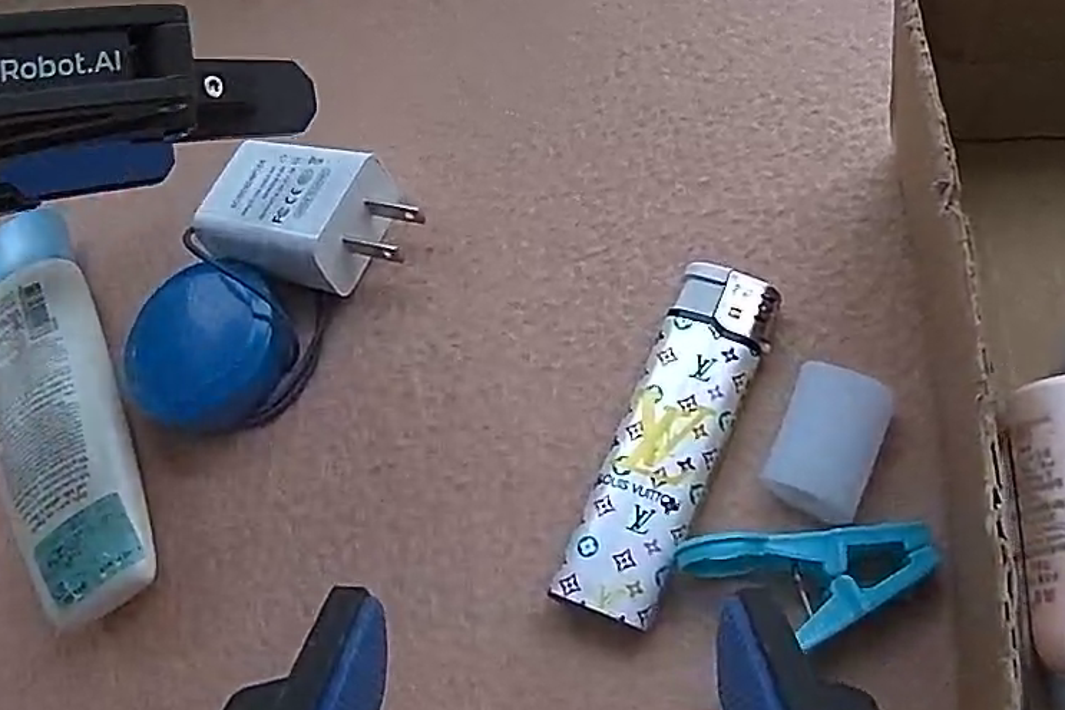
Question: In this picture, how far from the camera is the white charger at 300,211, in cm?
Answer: 22.1 cm

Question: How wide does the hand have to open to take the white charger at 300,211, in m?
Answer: 0.037 m

